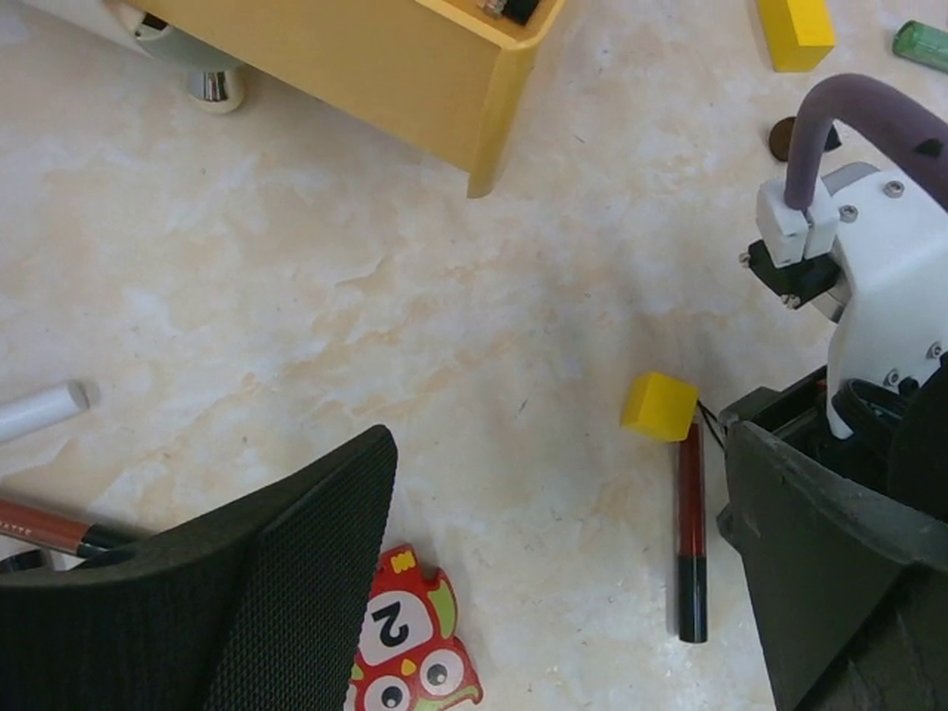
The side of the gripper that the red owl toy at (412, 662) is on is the left.
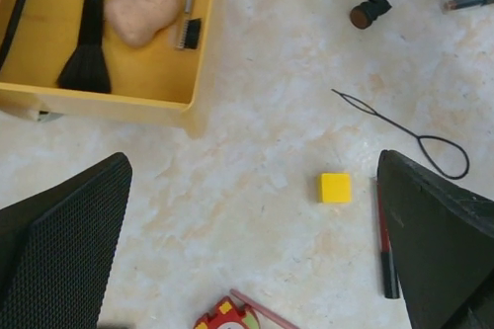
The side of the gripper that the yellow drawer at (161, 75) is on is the left.
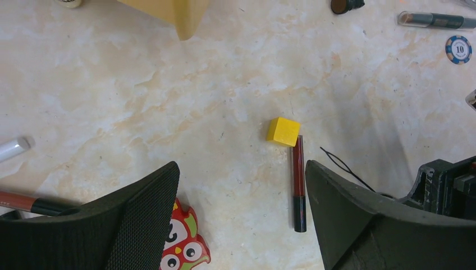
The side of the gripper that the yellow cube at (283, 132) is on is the right.
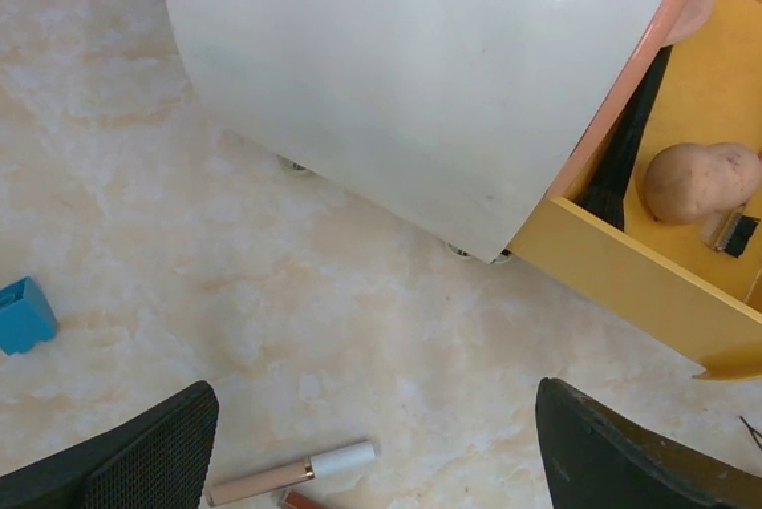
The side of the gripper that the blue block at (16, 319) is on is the left.
